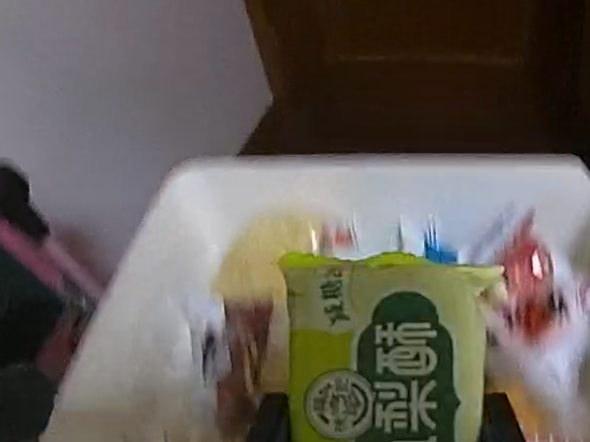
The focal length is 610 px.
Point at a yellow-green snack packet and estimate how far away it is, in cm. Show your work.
Position in the image: (389, 331)
Edge pixels: (290, 404), (481, 404)
Apparent size = 481 − 290 = 191 px
Real size ≈ 3.6 cm
Depth = focal length × real size ÷ apparent size = 610 × 3.6 ÷ 191 = 11.5 cm
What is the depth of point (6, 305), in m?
0.569
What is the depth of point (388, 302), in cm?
11.7
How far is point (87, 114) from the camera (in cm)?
101.3
